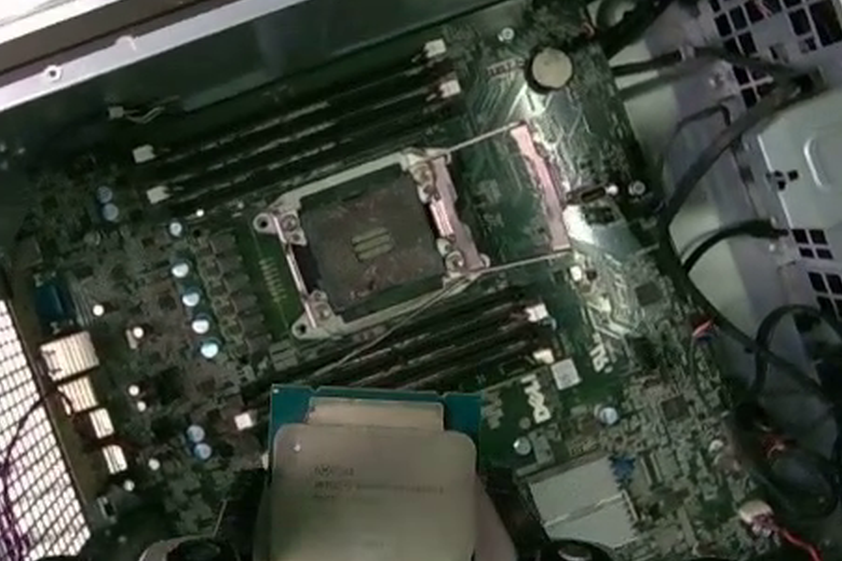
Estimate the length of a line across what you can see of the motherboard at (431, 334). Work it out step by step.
Actual span ~ 29.4 cm
Endpoints: (79, 434), (658, 270)
Span in the image = sqrt((658 - 79)**2 + (434 - 270)**2) = 602 px
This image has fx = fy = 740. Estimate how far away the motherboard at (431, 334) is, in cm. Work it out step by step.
Distance from the camera = focal length * actual span / span in the image = 740 * 29.4 / 602 = 36.1 cm
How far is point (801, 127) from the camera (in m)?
0.29
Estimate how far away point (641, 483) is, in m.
0.37
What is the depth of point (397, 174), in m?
0.37
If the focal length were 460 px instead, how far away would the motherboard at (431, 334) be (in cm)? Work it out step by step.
Distance from the camera = focal length * actual span / span in the image = 460 * 29.4 / 602 = 22.5 cm
